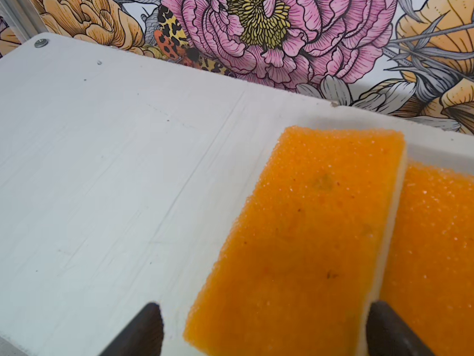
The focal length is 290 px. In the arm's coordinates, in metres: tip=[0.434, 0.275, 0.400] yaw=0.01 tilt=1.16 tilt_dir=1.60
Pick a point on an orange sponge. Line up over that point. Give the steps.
Orange sponge: at (297, 237)
Spot straight below the gripper: (263, 327)
Error right in the image ≈ 0.015 m
Error up in the image ≈ 0.031 m
Image right, in the arm's axes = (cos(yaw), sin(yaw)) = (cos(0.01), sin(0.01)) = (1.000, 0.010)
Image up, in the arm's axes = (-sin(yaw), cos(yaw)) = (-0.010, 1.000)
Move = error right × image right + error up × image up = 0.015 × (1.000, 0.010) + 0.031 × (-0.010, 1.000) = (0.015, 0.031) m
Goal = tip + move = (0.434, 0.275) + (0.015, 0.031) = (0.449, 0.306) m
Distance to move = √(0.015² + 0.031²) = 0.034 m
Lined up before the move (within 0.02 m)? 0.034 ≥ 0.02, so no
